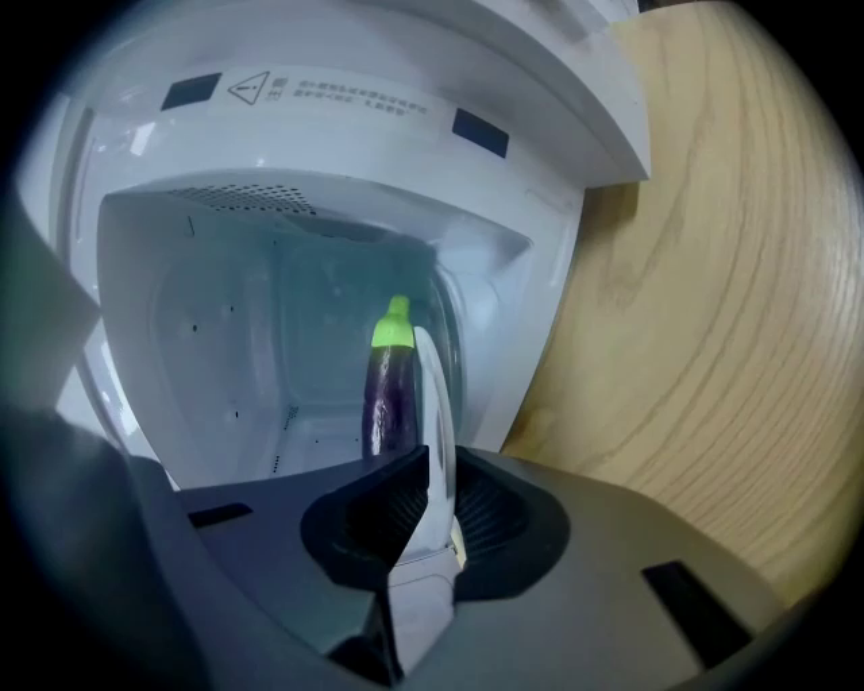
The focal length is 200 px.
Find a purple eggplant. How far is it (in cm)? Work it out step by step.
Position in the image: (390, 383)
Edges: (366, 380), (419, 380)
Size in the image = 419 − 366 = 53 px
True size ≈ 3.5 cm
Distance from the camera = focal length × true size / size in the image = 200 × 3.5 / 53 = 13.2 cm
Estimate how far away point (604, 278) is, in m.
0.089
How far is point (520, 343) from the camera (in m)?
0.099
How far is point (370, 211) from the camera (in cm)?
9.2
